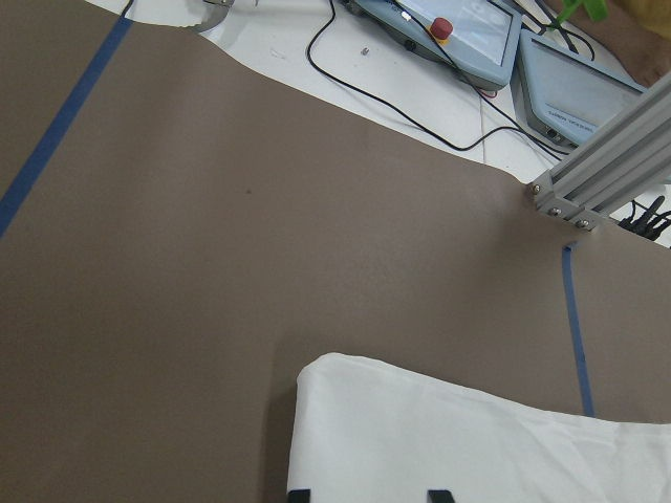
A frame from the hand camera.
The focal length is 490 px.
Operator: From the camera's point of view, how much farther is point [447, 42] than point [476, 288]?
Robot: approx. 11.9 inches
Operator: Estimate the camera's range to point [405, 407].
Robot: approx. 11.5 inches
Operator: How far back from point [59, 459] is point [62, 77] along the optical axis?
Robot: approx. 3.8 inches
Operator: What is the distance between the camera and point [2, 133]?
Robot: approx. 11.0 inches
